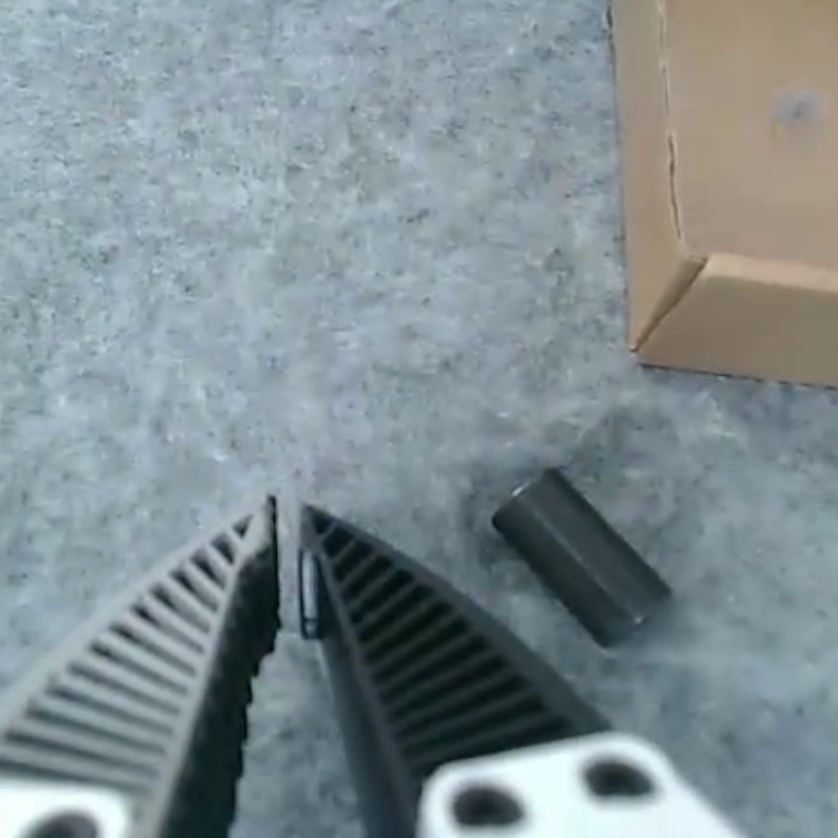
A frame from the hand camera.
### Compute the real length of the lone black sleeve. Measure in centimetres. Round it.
approx. 3cm

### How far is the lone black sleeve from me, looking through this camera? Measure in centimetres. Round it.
approx. 16cm

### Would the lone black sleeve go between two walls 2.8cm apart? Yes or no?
yes

